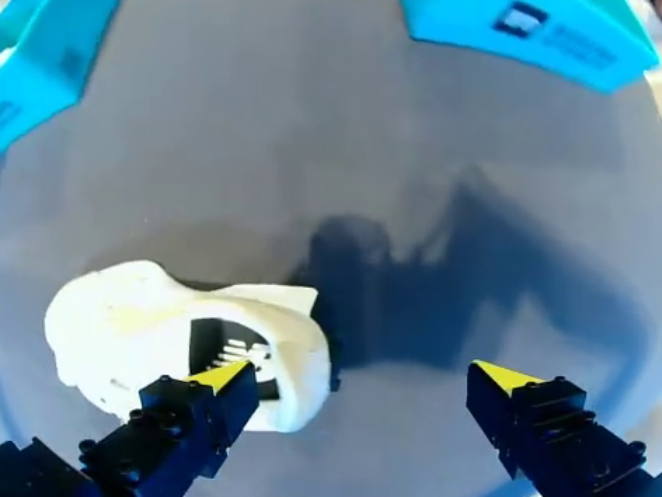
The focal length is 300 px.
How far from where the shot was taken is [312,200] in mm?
247

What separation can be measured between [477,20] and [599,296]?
1.210ft

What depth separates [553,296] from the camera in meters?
0.259

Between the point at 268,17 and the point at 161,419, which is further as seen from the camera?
the point at 268,17

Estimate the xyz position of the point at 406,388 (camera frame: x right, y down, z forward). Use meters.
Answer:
(0.068, 0.132, 0.249)

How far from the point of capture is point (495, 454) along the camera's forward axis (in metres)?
0.253

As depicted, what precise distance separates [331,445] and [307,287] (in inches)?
6.39

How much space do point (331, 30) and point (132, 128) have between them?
23.0cm

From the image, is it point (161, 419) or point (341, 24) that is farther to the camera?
point (341, 24)

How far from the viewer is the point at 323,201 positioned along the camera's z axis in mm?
248

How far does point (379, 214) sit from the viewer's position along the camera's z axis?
0.250 m

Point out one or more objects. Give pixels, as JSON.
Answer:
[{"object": "shoe", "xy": [178, 341]}]

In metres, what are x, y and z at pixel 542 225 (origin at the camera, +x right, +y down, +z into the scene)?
(0.226, -0.027, 0.259)

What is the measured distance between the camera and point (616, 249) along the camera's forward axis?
0.873ft

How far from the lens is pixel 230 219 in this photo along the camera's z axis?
243 millimetres

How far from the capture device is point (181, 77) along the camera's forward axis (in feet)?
0.792

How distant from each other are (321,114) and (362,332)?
0.197 meters
